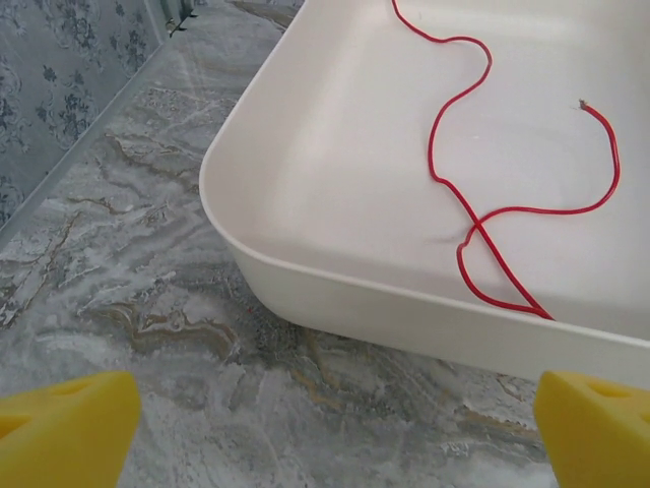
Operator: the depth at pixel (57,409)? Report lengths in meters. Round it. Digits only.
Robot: 0.07
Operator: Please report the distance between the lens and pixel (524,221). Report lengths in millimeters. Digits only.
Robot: 241
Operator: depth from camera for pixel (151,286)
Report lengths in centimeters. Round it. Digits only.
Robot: 22
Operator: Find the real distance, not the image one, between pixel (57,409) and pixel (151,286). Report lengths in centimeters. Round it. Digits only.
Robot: 16
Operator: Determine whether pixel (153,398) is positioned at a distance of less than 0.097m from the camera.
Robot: No
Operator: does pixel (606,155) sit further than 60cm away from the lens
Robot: No
